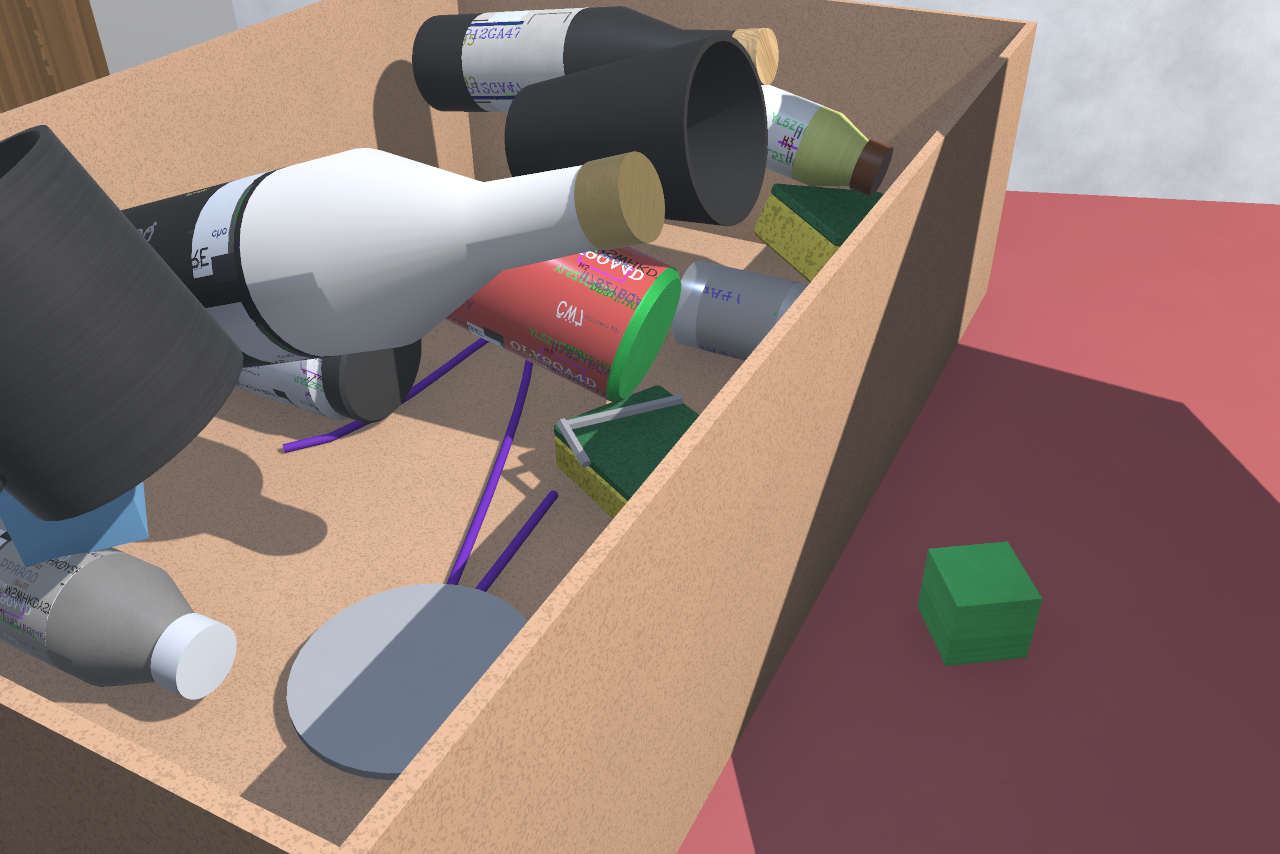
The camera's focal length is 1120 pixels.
What's the depth to the bottle seen at 111,621 (cm)? Don't use digits. forty-two centimetres
Give the depth of the cup seen at 656,125 relative to the camera. I need it in cm. Don't use digits. fifty centimetres
Okay, pixel 710,407 versus pixel 18,638: which one's closer to the camera? pixel 710,407
Estimate how far from the lens pixel 397,505 is. I need it in cm. Don't use digits. fifty-five centimetres
What depth does the camera see pixel 573,604 at (cm)? Don't use digits. twenty-five centimetres
